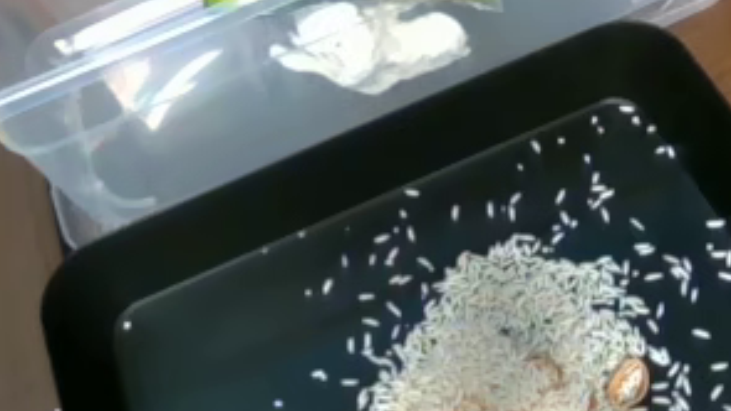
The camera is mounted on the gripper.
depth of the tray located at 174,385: 32 cm
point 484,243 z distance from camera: 32 cm
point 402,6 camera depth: 33 cm
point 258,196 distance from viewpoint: 33 cm
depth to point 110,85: 29 cm
